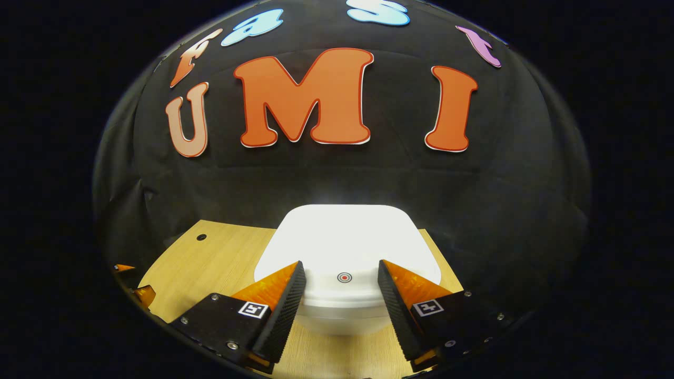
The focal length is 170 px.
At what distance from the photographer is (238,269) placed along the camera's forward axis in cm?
41.6

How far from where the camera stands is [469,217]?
51.8 centimetres

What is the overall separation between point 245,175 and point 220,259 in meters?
0.349

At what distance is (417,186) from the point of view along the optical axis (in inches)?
18.90

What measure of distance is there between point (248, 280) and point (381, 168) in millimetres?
535

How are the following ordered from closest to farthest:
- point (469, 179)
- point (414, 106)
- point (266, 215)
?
point (414, 106), point (469, 179), point (266, 215)

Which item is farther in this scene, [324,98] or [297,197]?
[297,197]

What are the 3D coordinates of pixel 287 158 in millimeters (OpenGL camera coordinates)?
(-141, 112, -451)

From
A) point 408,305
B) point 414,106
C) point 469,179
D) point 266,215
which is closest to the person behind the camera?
point 408,305

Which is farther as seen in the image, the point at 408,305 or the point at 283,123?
the point at 283,123

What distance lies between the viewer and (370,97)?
340 mm

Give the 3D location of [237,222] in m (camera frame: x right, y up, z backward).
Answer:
(-0.445, -0.145, -0.641)

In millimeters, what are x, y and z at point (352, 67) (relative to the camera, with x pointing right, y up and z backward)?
(33, 337, -289)

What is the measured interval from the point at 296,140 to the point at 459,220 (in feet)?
2.175

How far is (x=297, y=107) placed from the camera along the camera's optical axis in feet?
1.177

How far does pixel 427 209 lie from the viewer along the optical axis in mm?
530

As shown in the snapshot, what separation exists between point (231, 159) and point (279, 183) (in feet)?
0.628

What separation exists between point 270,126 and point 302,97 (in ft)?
0.399

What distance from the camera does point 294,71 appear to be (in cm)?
29.8

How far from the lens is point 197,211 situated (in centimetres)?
62.4

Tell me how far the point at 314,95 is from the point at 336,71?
0.088 m

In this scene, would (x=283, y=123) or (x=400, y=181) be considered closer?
(x=283, y=123)

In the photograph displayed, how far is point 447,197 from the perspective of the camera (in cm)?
49.0
